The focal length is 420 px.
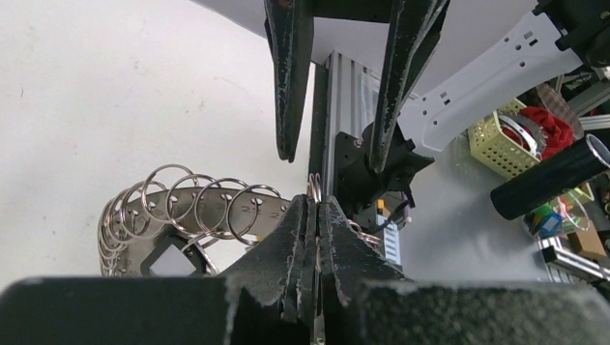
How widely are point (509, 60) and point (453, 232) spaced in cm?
34.4

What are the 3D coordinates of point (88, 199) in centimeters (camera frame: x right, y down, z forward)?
(-21.4, 2.6, 42.4)

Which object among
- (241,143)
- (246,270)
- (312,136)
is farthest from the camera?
(312,136)

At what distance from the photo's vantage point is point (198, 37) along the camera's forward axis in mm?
625

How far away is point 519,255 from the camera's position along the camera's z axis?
771mm

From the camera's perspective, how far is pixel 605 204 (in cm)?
322.3

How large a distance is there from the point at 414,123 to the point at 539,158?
0.49 m

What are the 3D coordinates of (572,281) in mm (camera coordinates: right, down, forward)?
(534, 218, 819)

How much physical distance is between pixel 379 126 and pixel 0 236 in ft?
1.22

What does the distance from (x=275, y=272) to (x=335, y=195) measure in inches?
20.55

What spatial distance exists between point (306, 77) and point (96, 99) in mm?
399

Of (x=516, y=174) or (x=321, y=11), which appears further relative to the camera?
(x=516, y=174)

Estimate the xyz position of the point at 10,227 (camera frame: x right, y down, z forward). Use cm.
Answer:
(-25.8, 4.8, 37.7)

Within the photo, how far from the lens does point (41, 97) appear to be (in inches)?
17.80

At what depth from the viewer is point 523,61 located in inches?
16.94

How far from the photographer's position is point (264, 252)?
0.09 m

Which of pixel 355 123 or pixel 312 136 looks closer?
pixel 312 136

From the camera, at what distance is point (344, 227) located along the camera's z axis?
10.8 cm

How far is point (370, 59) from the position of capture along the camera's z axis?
0.81 metres

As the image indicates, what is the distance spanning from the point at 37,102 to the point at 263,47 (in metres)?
0.35

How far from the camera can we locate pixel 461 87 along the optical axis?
483 millimetres

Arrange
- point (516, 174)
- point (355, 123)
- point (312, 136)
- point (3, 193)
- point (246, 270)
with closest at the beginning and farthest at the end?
1. point (246, 270)
2. point (3, 193)
3. point (312, 136)
4. point (355, 123)
5. point (516, 174)

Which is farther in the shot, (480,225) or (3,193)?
(480,225)
